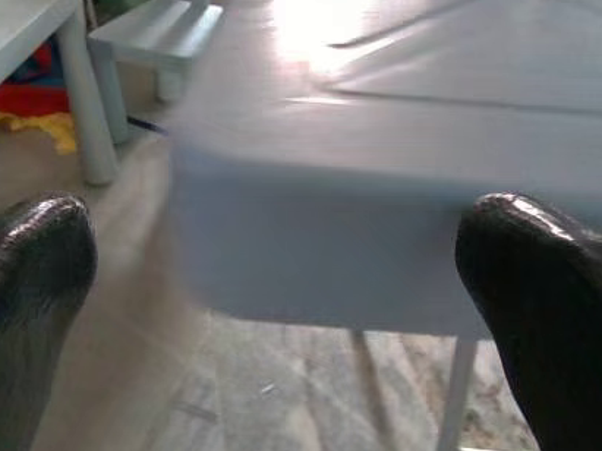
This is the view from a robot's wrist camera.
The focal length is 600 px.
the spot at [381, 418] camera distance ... 94.2 centimeters.
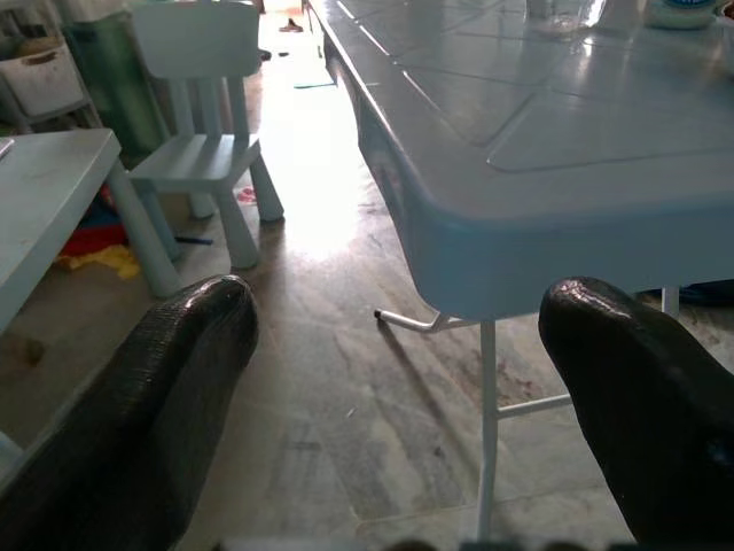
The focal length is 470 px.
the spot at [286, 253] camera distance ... 136.7 centimeters.
